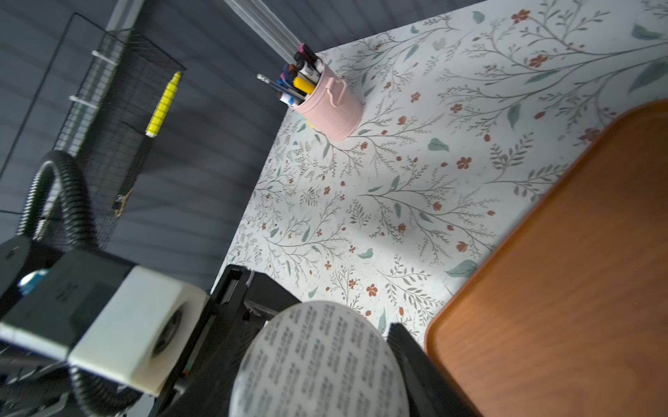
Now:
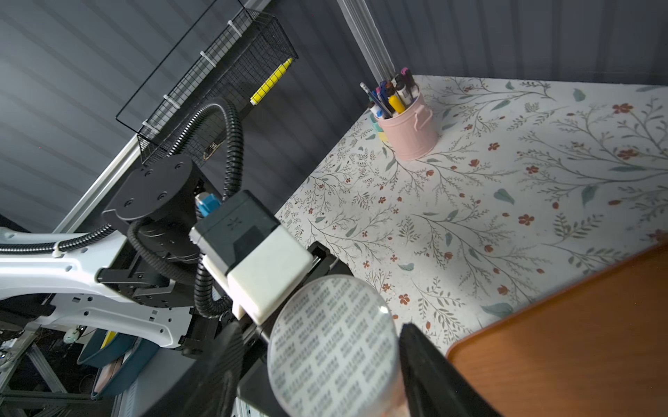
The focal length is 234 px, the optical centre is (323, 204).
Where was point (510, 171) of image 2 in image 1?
[437, 117]
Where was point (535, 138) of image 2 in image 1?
[451, 75]
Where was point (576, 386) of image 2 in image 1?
[557, 328]
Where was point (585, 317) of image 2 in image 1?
[545, 248]
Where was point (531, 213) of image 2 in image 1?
[467, 154]
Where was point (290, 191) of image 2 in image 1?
[240, 212]
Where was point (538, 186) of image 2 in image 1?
[466, 123]
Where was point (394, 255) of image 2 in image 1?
[352, 246]
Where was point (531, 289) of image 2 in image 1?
[487, 236]
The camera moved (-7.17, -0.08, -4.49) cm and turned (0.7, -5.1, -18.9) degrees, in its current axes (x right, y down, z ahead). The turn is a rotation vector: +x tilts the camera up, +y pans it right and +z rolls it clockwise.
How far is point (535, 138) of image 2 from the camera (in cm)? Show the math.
Same point in image 1: (451, 75)
Lens distortion: small, but non-square pixels can throw off triangulation
Estimated depth: about 37.0 cm
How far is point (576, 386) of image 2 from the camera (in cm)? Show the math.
Same point in image 1: (557, 328)
Lens distortion: small, but non-square pixels can throw off triangulation
Estimated depth: about 22.7 cm
